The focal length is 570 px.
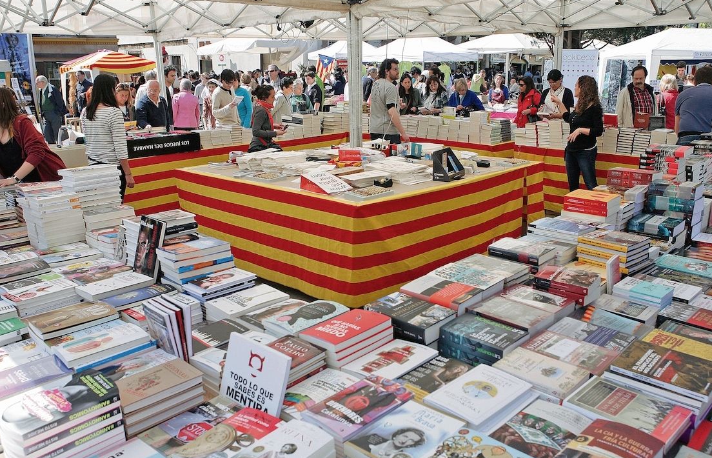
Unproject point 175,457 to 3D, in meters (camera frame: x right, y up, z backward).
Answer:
(-0.47, -0.59, -1.50)

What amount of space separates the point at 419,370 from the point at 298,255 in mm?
2151

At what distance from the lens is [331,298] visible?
376cm

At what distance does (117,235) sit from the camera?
309 centimetres

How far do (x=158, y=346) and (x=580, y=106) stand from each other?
15.3 feet

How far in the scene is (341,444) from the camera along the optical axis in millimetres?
1546

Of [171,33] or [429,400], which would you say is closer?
[429,400]

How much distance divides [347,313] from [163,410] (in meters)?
0.76

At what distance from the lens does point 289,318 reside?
2.19 meters

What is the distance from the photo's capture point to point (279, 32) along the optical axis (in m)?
10.7

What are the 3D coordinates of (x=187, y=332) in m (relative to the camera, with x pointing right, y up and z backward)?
(-0.58, -0.36, -1.99)

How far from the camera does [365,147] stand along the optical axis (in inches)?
219

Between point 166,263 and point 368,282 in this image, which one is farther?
point 368,282

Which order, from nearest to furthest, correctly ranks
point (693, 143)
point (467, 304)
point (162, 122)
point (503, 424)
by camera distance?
point (503, 424) → point (467, 304) → point (693, 143) → point (162, 122)

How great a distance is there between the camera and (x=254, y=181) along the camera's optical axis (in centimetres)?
421

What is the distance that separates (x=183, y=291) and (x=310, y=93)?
424 inches

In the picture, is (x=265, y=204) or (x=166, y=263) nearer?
(x=166, y=263)

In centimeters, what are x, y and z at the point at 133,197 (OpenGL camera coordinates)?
(-222, 31, -569)

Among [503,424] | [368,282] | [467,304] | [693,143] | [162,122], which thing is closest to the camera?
[503,424]

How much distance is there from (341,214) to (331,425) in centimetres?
209

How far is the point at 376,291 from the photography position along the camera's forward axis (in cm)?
372

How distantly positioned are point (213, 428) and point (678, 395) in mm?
1351

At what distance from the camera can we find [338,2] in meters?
5.64
